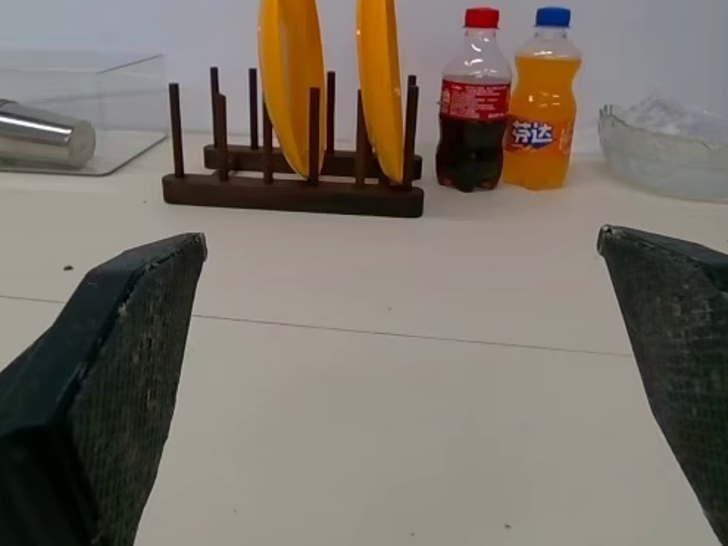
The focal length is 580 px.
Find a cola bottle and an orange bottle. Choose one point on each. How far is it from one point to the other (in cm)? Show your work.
Cola bottle: pixel (469, 100), depth ≈ 47.7 cm
Orange bottle: pixel (539, 97), depth ≈ 48.9 cm
Offset in the image plane ≈ 6.2 cm
Depth offset = 48.9 - 47.7 = 1.2 cm
Distance = √(offset in the image plane² + depth offset²) = √(6.2² + 1.2²) = 6.3 cm
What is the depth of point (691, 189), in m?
0.500
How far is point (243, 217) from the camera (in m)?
0.442
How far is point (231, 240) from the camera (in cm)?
40.0
